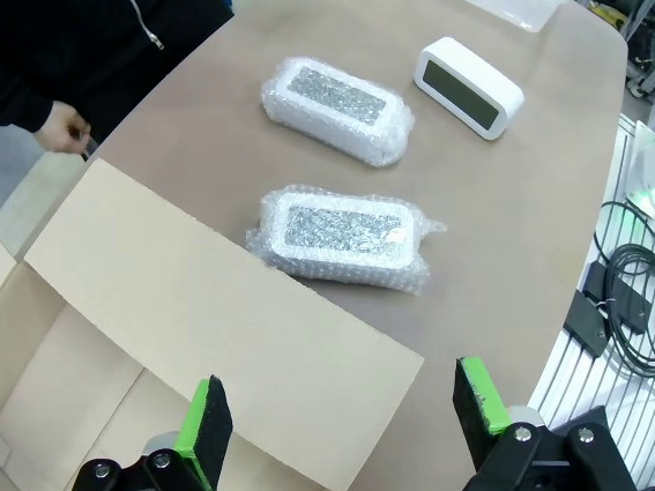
**How far is the wrapped clocks located at (340, 109) from where the picture was taken? In inches, please.**
19.1 inches

**How far apart are the bare clock located at (468, 87) and point (144, 2) in real space, point to point? In inches, please.**
18.7 inches

**Which of these two is further from the camera: point (340, 252), point (144, 2)?**
point (144, 2)

**Need to know the nearer one: point (198, 210) or point (550, 380).**
point (198, 210)

**Check which of point (649, 255) and the bare clock located at (468, 87) is farther from the camera.**
point (649, 255)

**From the camera's point of view, which is nearer: point (266, 230) or point (422, 257)?**
point (266, 230)

**What is the true 3D distance from point (550, 380) to point (266, 230)? In inches, please.**
19.3 inches

**Give an estimate of the distance between point (340, 252) and the wrapped clocks located at (340, 109). In inches, please.**
7.1 inches

